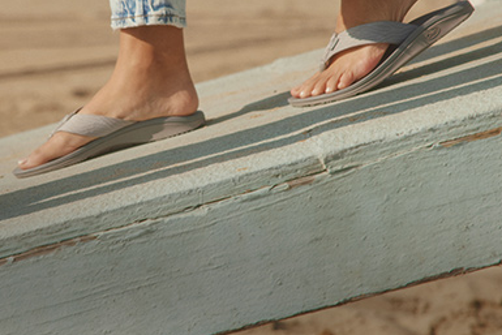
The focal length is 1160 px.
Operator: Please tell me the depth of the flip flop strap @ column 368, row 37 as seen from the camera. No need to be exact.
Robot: Its depth is about 146 cm.
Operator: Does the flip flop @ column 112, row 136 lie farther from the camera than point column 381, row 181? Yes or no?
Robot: Yes.
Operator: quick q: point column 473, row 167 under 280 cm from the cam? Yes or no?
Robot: Yes.
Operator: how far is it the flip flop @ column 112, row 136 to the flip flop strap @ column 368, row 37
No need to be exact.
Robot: Around 35 cm, point to point.
